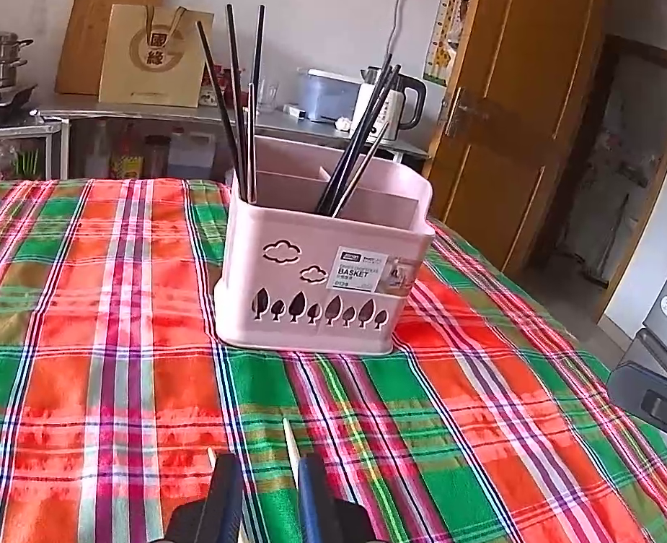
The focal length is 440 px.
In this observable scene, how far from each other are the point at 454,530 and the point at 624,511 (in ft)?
0.584

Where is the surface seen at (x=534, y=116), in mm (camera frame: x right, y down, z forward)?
(817, -649, 1591)

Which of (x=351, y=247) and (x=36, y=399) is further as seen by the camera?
(x=351, y=247)

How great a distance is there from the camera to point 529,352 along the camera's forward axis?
43.3 centimetres

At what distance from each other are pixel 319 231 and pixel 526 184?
1.727m

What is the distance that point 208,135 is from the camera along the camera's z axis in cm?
145.4

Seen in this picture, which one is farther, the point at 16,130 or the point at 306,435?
the point at 16,130

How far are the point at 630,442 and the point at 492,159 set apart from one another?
141.4 cm

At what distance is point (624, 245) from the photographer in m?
3.444

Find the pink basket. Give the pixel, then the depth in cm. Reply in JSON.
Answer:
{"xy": [321, 271], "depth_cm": 31.7}

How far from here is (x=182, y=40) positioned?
116.0cm

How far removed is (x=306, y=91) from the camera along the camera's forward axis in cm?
150.7

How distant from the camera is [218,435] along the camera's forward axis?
0.794ft

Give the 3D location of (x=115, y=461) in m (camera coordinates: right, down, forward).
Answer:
(-0.116, 0.099, 0.200)

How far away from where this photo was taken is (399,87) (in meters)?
1.299

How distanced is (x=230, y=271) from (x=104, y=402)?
0.130 metres

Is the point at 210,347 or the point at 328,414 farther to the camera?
the point at 210,347

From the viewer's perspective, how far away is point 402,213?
360 mm
